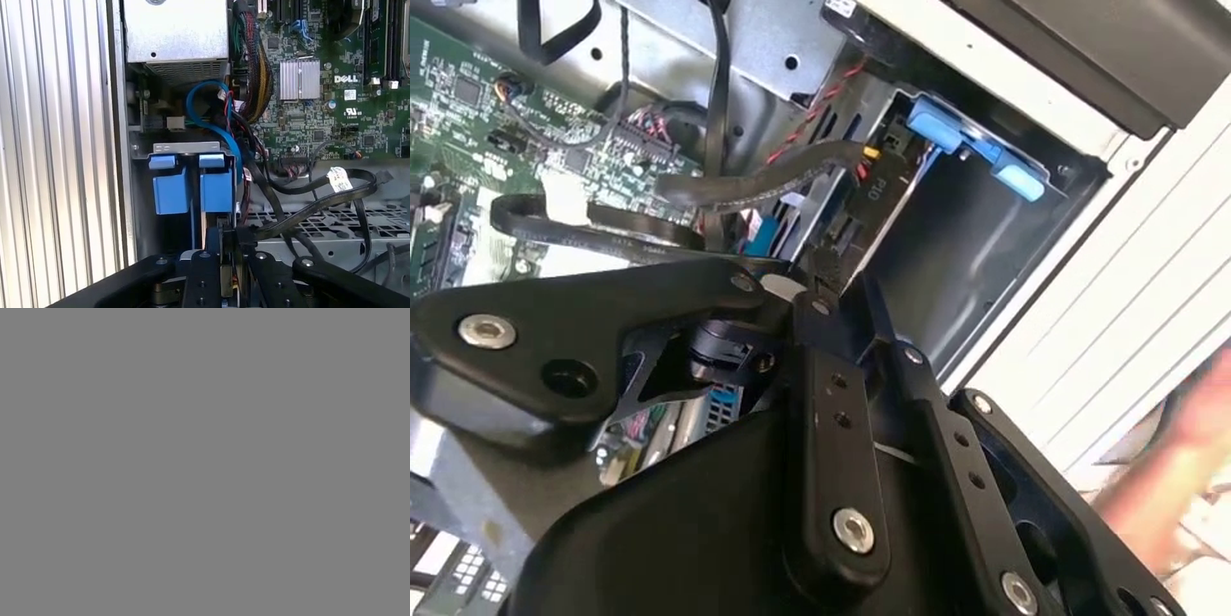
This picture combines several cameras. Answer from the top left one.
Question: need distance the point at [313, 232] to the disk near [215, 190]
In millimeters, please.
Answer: Roughly 135 millimeters.

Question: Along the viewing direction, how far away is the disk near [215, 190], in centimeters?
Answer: Roughly 17.7 centimeters.

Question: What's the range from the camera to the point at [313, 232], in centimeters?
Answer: Roughly 25.5 centimeters.

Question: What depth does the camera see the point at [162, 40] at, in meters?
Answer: Roughly 0.161 meters.

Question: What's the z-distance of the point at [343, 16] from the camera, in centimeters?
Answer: Roughly 24.1 centimeters.

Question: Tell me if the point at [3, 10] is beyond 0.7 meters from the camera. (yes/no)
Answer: No.

